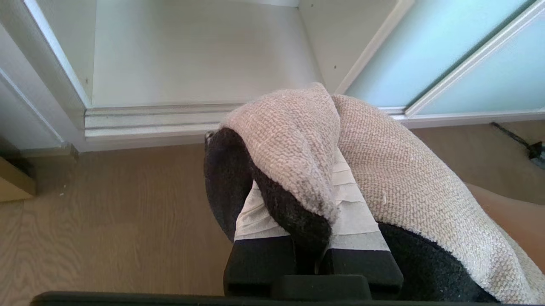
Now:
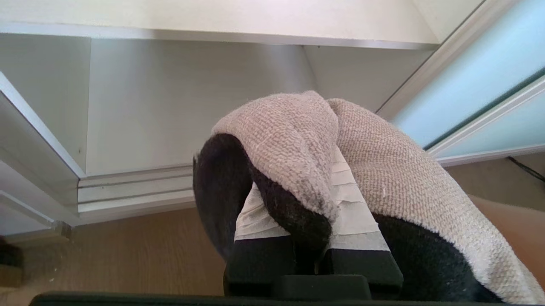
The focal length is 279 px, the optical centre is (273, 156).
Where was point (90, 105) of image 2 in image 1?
[97, 50]
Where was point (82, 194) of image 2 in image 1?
[89, 121]
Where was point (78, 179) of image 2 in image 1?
[85, 109]
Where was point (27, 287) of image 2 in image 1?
[41, 198]
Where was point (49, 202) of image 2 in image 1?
[61, 114]
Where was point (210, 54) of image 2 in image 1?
[208, 13]
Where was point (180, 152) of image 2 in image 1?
[177, 93]
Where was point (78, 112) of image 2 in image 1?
[87, 50]
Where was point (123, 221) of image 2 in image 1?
[125, 151]
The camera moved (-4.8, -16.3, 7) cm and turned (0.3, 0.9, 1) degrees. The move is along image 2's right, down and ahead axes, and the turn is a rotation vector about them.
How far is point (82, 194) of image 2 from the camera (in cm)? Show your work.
In image 1: (89, 121)
Lens distortion: small
Without the rotation = (89, 121) rotated by (-0.3, -0.9, -1) degrees = (82, 125)
Parallax in y = 125 - 194 = -69 px
Pixels from centre = 125 - 156 = -31 px
Depth = (focal length * move down - pixels from centre * move ahead) / parallax = (279 * (-16.3) - (-31) * 7) / (-69) = (-4547.7 - (-217)) / (-69) = -4330.7 / (-69) = 62.8 cm
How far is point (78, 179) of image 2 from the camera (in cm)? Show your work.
In image 1: (85, 109)
Lens distortion: small
Without the rotation = (85, 109) rotated by (-0.3, -0.9, -1) degrees = (78, 113)
Parallax in y = 113 - 179 = -66 px
Pixels from centre = 113 - 156 = -43 px
Depth = (focal length * move down - pixels from centre * move ahead) / parallax = (279 * (-16.3) - (-43) * 7) / (-66) = (-4547.7 - (-301)) / (-66) = -4246.7 / (-66) = 64.3 cm
